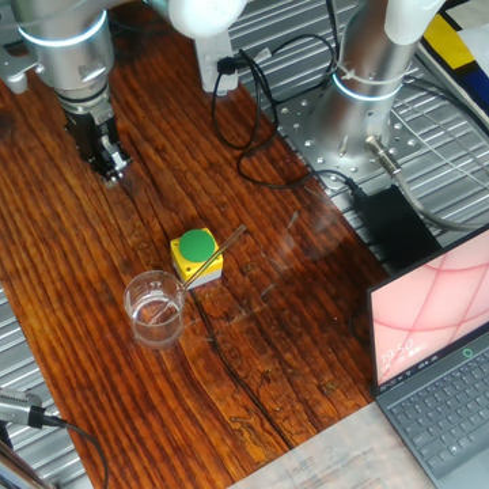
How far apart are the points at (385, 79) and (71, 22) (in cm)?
57.8
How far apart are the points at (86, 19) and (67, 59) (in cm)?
5.3
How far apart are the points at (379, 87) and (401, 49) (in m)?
0.085
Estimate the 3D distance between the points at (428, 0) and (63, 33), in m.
0.537
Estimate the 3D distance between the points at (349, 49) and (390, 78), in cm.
8.4
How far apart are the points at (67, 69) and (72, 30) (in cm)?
5.6
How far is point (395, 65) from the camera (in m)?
1.013
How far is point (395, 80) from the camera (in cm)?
105.1
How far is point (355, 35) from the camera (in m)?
0.999
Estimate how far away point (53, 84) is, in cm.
74.3
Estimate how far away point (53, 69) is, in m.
0.718
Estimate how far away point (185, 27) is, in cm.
63.0
